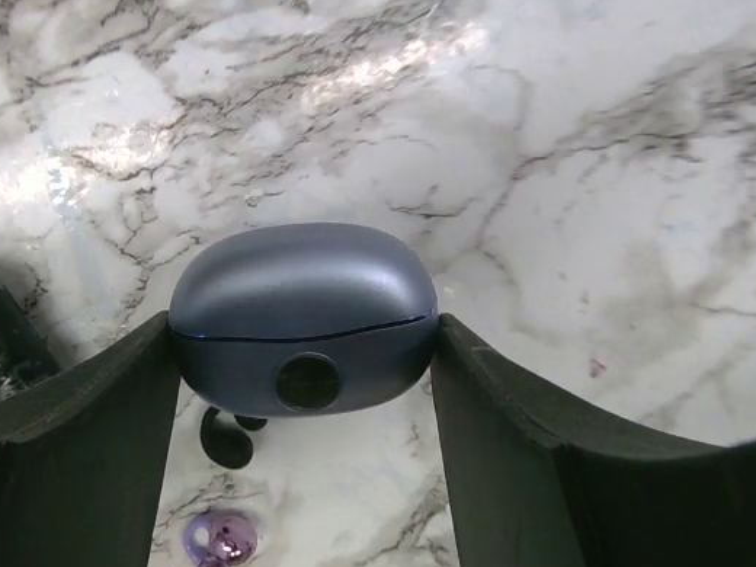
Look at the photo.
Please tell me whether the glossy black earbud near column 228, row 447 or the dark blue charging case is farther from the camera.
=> Of the two, the glossy black earbud near column 228, row 447 and the dark blue charging case, the farther is the glossy black earbud.
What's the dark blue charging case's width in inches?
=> In reality, the dark blue charging case is 2.3 inches wide.
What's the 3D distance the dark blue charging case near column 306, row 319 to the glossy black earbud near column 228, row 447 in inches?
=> distance from the dark blue charging case near column 306, row 319 to the glossy black earbud near column 228, row 447 is roughly 4.2 inches
